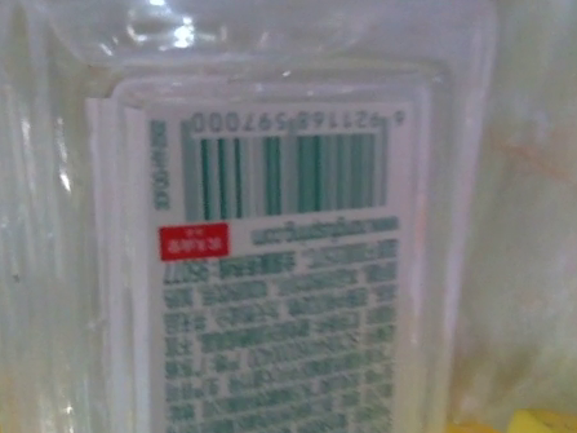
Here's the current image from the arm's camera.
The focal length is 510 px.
Between the spot at <119, 78> and the spot at <492, 53>, the one closer to the camera is the spot at <119, 78>.
Of the two, the spot at <504, 281> and the spot at <35, 420>, the farther is the spot at <504, 281>.
Measured from the camera, the spot at <568, 365> is 16.4cm away.
The picture puts the spot at <288, 63> at a depth of 10.7cm.
The straight-line distance between the spot at <119, 78> and the spot at <568, 365> is 15.6cm.
